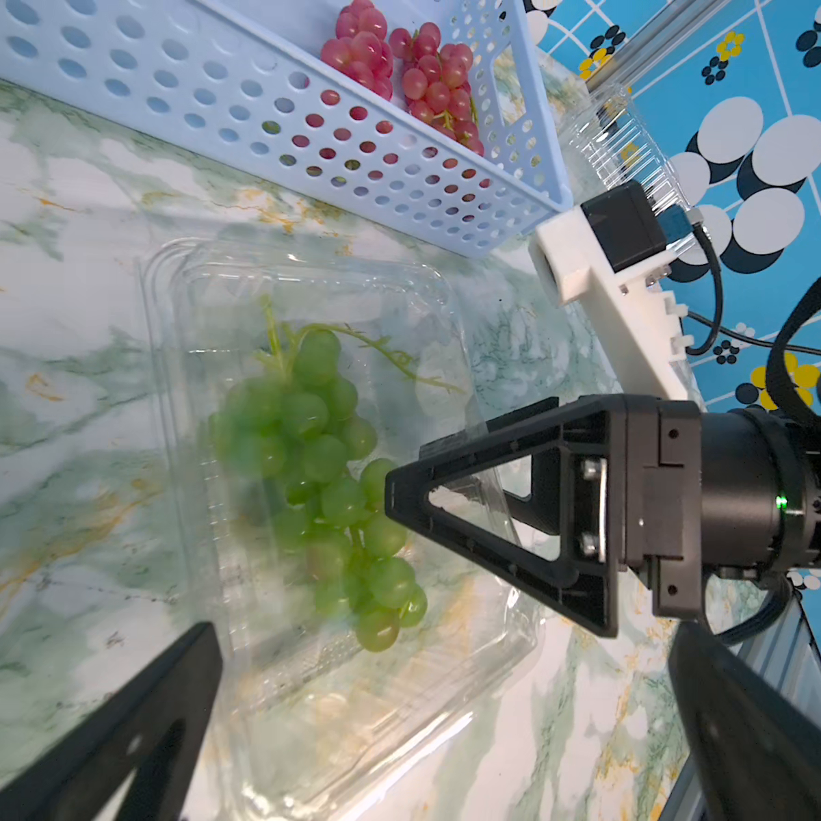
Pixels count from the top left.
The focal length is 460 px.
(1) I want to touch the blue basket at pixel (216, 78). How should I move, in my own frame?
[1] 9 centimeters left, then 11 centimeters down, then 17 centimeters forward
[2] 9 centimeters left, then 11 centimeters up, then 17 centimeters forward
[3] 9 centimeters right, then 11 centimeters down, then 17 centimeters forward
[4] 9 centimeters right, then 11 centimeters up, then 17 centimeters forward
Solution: [2]
